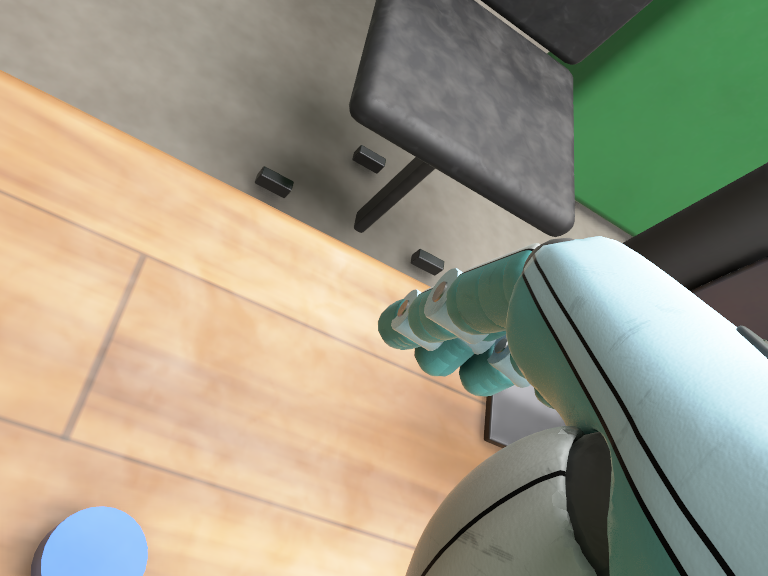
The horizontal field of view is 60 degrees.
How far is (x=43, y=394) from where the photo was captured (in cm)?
35.1

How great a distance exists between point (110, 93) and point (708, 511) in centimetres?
157.7

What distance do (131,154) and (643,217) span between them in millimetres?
2105

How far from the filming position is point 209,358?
16.13 inches

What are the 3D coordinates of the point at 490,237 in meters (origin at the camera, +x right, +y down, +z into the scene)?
(0.311, -0.148, 1.963)

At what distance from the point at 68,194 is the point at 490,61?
3.585ft

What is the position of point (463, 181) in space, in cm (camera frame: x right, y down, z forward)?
(14.4, -19.2, 121.2)

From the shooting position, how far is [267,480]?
0.399m

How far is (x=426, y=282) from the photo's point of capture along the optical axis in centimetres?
174.5

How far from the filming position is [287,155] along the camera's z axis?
165.8 cm

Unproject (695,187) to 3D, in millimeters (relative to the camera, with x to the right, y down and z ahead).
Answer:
(981, -317, 2114)

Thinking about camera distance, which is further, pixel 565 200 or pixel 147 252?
pixel 565 200

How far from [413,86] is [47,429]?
0.951m

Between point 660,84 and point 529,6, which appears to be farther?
point 660,84

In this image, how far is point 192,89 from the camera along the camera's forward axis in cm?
157.8

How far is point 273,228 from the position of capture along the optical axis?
1.562ft

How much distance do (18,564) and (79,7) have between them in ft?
4.890

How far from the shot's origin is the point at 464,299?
0.552ft

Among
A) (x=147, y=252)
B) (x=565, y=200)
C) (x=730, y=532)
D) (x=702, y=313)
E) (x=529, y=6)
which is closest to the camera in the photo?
(x=730, y=532)

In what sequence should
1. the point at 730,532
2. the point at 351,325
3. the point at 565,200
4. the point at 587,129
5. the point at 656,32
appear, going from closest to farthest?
1. the point at 730,532
2. the point at 351,325
3. the point at 565,200
4. the point at 656,32
5. the point at 587,129

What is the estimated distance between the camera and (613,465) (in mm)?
89

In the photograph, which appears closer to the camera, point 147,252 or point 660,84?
point 147,252

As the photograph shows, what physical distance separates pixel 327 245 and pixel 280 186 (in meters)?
1.074
